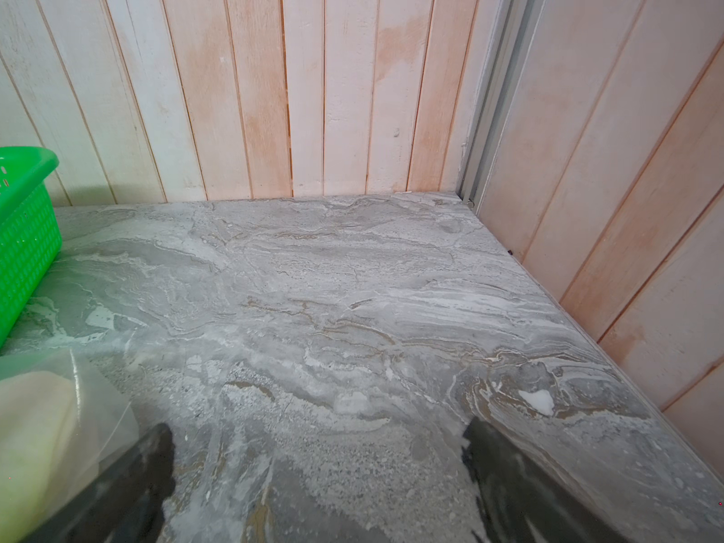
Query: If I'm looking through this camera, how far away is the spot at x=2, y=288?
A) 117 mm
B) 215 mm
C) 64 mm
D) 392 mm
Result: B) 215 mm
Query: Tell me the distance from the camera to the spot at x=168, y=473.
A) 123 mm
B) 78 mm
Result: B) 78 mm
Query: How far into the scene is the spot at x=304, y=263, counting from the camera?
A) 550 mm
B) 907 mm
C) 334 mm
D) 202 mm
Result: C) 334 mm
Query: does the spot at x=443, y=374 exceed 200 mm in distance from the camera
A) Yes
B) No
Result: A) Yes
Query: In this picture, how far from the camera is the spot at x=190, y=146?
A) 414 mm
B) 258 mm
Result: A) 414 mm
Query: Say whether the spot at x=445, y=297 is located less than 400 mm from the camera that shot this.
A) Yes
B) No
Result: A) Yes
